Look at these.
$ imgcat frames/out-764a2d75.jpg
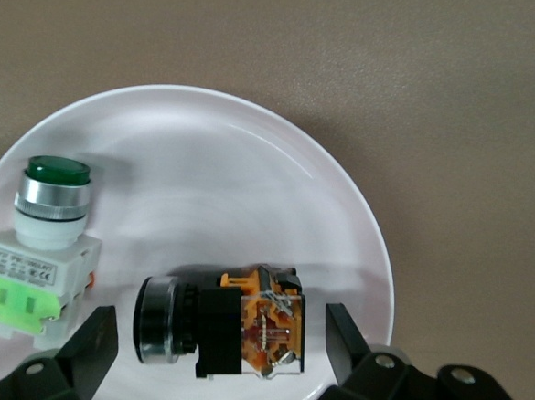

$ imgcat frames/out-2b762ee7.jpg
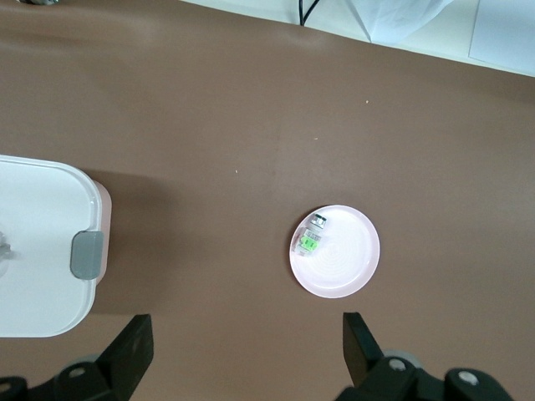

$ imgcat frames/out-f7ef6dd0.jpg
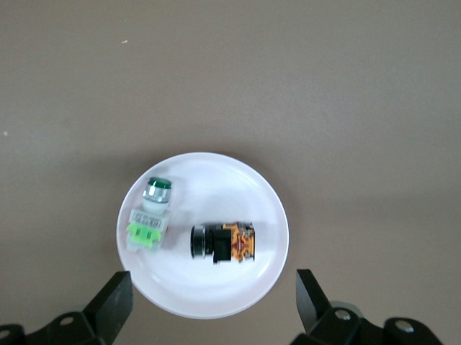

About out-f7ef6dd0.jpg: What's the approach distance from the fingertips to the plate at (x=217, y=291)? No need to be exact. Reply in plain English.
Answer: The gripper's remaining advance to be level with the plate at (x=217, y=291) is 15 cm.
